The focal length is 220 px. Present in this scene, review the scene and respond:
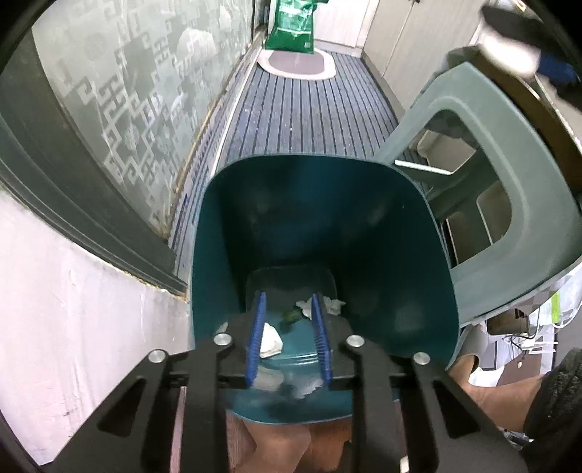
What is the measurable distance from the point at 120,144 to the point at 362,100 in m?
0.899

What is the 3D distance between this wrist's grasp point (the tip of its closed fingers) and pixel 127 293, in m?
0.137

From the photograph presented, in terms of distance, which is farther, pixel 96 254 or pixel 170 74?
pixel 170 74

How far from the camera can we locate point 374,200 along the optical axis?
255 mm

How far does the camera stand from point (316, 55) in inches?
36.06

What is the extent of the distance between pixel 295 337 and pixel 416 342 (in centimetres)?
24.0

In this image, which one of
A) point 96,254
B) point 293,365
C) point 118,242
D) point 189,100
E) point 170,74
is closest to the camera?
point 96,254

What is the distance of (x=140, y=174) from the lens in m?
0.214

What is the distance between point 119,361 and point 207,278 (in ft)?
0.356

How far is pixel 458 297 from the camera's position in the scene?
0.180 m

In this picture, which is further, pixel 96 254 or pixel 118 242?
pixel 118 242

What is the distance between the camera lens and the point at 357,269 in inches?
14.34

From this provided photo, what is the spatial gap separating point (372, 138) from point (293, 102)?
0.305m

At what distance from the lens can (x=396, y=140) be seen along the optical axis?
27.7cm

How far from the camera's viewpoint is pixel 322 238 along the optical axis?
352 mm

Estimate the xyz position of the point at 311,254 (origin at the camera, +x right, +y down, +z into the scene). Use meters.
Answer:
(0.041, 0.025, 0.406)

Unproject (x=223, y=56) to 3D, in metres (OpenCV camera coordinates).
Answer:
(-0.164, -0.468, 0.402)

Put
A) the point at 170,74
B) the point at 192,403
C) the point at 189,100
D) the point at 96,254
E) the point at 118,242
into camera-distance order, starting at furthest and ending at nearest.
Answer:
the point at 189,100 → the point at 170,74 → the point at 118,242 → the point at 96,254 → the point at 192,403

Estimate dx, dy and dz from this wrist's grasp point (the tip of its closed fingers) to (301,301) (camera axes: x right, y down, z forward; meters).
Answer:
(0.025, 0.080, 0.283)

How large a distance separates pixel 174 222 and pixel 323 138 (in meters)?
0.497

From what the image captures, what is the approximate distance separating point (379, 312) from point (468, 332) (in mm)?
393

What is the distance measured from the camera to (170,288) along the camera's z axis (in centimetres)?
28.0

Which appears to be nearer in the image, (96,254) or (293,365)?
(96,254)

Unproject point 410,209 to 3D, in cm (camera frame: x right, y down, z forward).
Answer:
(13.6, -3.6, 22.3)

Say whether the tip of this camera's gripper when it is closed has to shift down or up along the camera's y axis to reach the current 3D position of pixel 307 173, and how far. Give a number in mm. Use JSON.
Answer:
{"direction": "up", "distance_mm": 105}

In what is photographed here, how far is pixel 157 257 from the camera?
258 mm

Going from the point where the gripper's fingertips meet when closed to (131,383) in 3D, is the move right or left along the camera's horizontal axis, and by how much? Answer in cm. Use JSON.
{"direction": "left", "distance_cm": 5.2}
